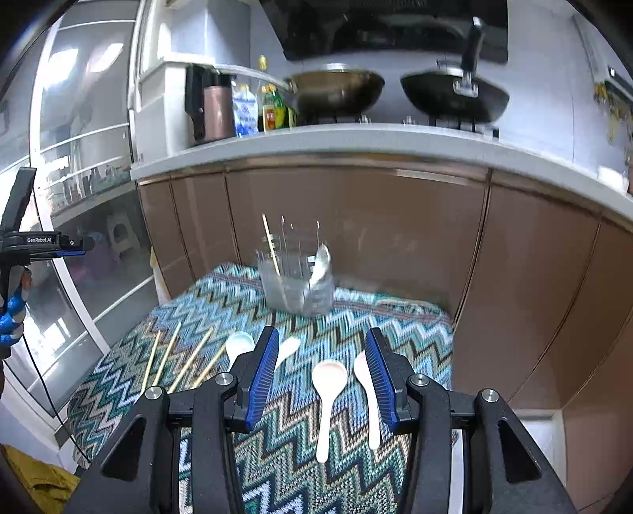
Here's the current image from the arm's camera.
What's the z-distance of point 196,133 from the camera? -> The depth of point 196,133 is 53.4 cm.
